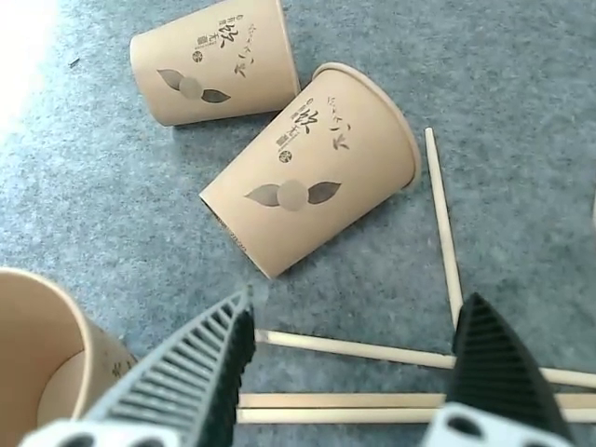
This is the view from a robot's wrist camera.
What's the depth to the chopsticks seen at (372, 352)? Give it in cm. 19.0 cm
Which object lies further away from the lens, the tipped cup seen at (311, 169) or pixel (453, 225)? Pixel (453, 225)
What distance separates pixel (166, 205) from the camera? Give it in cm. 22.8 cm
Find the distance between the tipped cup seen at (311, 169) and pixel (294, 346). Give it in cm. 8.3 cm
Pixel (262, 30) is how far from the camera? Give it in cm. 19.6 cm
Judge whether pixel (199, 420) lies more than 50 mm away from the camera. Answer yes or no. Yes
